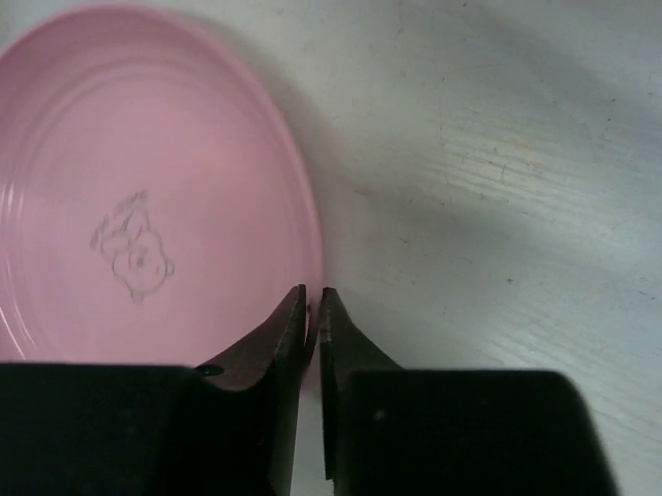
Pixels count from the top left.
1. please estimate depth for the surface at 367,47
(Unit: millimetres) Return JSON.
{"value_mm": 146}
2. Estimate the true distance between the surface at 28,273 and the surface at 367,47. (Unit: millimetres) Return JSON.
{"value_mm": 197}
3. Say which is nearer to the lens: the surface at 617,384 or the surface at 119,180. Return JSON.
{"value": "surface at 617,384"}
